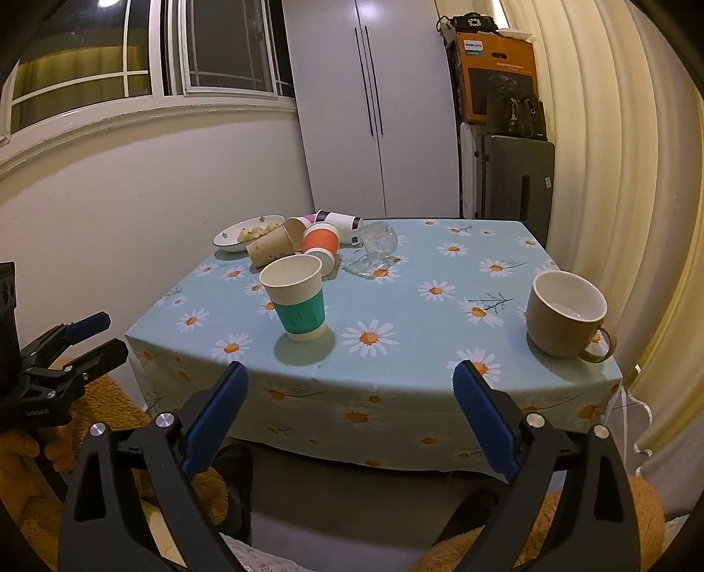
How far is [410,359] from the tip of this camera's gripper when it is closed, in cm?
17.3

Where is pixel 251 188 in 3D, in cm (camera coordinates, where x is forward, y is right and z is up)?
(120.4, -48.4, 51.2)

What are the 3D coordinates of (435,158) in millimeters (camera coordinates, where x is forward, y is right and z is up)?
(1488, 542, 842)

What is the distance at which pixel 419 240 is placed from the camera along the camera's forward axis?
0.54 meters

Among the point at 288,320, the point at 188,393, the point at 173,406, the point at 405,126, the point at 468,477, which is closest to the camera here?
the point at 288,320

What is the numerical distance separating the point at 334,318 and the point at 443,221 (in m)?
0.41

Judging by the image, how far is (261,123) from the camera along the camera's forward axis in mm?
1193

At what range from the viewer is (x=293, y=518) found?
442mm

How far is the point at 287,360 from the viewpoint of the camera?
1.017 feet

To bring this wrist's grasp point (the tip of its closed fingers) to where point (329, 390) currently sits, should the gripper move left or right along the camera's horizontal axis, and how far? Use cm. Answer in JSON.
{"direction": "left", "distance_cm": 2.3}

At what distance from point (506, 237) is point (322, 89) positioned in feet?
5.11

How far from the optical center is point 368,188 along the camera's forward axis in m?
1.71

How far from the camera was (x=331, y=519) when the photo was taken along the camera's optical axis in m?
0.44

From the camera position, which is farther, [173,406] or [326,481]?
[326,481]

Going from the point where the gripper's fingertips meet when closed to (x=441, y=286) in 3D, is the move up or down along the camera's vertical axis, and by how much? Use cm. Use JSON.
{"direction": "up", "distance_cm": 4.6}

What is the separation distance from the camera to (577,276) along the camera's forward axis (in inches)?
9.63

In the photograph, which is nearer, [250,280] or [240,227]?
[250,280]

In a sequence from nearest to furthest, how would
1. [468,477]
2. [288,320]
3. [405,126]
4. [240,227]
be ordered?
[288,320]
[468,477]
[240,227]
[405,126]

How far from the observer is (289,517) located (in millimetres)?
445

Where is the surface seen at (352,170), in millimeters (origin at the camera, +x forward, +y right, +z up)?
(1658, 24, 806)

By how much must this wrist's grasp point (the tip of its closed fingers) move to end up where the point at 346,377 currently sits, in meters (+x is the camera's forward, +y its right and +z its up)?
(0.148, -0.003, -0.054)

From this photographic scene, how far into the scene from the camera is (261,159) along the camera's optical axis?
1249mm

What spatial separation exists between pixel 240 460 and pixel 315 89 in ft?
6.33

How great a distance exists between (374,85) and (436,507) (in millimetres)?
1950

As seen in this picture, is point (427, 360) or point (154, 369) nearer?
point (427, 360)

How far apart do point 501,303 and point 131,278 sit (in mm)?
926
